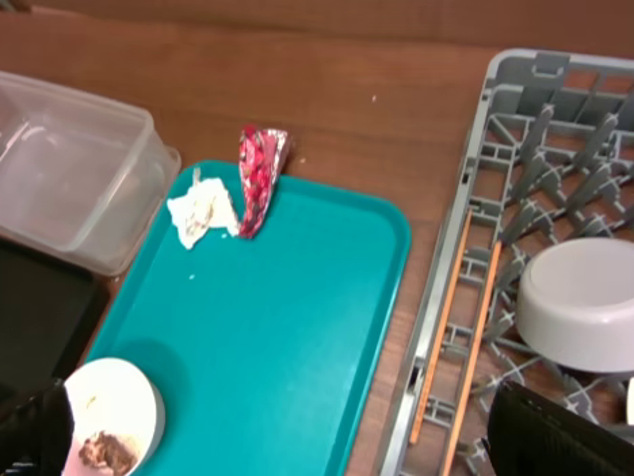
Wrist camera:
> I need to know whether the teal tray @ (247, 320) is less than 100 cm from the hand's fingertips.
Yes.
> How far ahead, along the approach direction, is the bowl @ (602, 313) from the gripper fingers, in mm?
The bowl @ (602, 313): 188 mm.
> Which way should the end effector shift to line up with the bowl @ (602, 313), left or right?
right
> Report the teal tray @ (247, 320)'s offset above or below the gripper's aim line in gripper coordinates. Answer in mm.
Move the gripper 209 mm down.
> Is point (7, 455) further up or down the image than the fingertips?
In the image, point (7, 455) appears further down.
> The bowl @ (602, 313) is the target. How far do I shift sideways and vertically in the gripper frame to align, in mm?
You'd move 227 mm right and 102 mm down.
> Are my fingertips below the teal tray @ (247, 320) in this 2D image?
Yes.
